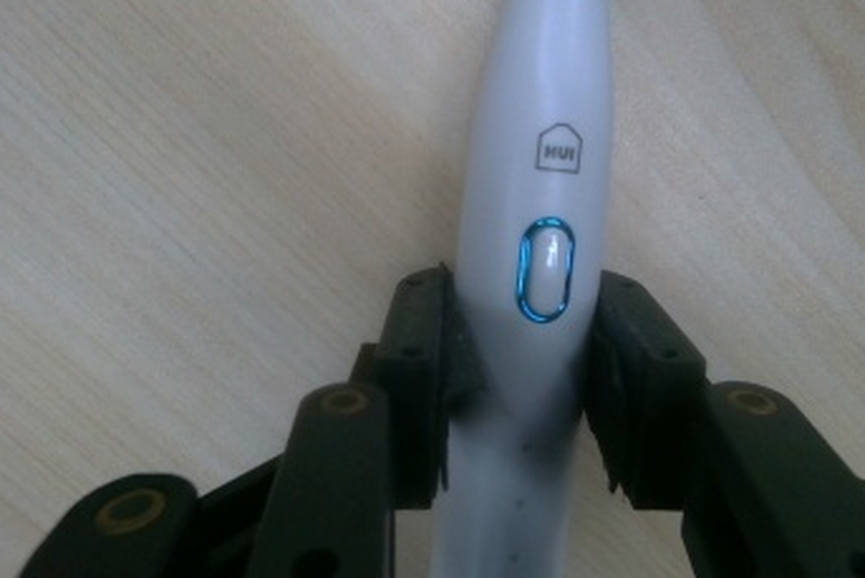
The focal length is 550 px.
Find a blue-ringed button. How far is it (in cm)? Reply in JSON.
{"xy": [548, 268], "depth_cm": 8.2}
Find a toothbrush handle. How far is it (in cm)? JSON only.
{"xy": [530, 304], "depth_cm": 8.3}
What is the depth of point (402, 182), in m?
0.11
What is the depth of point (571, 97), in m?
0.08
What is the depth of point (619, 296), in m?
0.09
